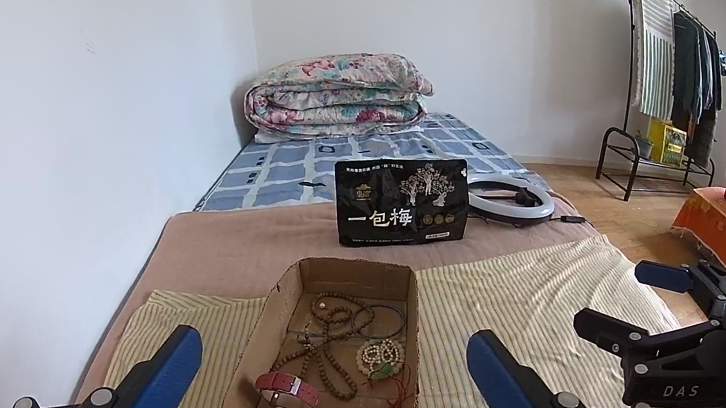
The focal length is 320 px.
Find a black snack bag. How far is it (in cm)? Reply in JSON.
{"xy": [399, 201], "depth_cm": 54.1}
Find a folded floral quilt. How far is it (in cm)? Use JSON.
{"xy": [334, 95], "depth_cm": 115.3}
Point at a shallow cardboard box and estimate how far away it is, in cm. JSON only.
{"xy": [396, 311], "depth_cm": 42.3}
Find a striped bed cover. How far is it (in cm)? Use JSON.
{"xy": [510, 306], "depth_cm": 40.7}
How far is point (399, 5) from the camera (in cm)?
132.3
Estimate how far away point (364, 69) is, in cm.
108.0
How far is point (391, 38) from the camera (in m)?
1.427
